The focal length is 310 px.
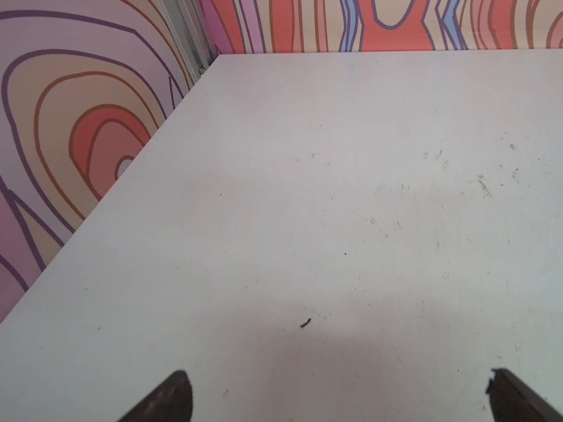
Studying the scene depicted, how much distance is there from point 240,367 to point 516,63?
14.65 inches

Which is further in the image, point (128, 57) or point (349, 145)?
point (128, 57)

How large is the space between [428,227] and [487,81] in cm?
19.2

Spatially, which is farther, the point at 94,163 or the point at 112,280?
the point at 94,163

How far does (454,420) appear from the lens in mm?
126

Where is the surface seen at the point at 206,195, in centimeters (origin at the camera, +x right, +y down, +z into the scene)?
(-5.7, -1.2, 26.6)

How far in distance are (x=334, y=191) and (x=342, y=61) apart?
19.9cm

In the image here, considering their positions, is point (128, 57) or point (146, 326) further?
point (128, 57)

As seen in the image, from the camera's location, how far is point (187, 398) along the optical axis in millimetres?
101

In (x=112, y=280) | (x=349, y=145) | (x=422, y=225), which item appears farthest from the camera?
(x=349, y=145)

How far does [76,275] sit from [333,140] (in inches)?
8.40

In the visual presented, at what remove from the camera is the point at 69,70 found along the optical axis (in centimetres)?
33.0

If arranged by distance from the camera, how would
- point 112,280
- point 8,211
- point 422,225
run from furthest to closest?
point 8,211 > point 112,280 > point 422,225

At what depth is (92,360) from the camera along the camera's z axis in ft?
0.651

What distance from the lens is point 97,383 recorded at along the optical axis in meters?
0.189

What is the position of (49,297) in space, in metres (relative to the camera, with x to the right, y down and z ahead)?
(-0.149, 0.054, 0.237)

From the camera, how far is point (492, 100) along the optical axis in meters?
0.257

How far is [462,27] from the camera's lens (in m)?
0.340

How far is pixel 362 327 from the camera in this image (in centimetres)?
16.4

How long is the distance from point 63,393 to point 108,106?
0.890 feet

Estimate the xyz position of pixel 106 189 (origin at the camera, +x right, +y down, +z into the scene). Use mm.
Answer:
(-182, -21, 373)

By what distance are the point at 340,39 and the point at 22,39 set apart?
1.037 feet

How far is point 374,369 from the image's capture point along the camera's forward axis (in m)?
0.150
